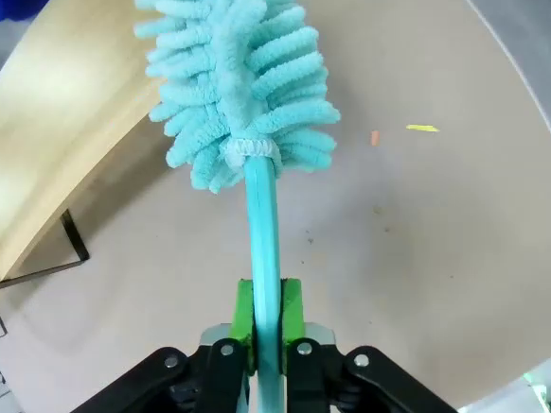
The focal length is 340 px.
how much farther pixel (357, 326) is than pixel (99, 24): 5.2 inches
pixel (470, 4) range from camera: 11.4 inches
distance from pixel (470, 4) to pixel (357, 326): 15.2 inches
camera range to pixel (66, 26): 9.6 inches
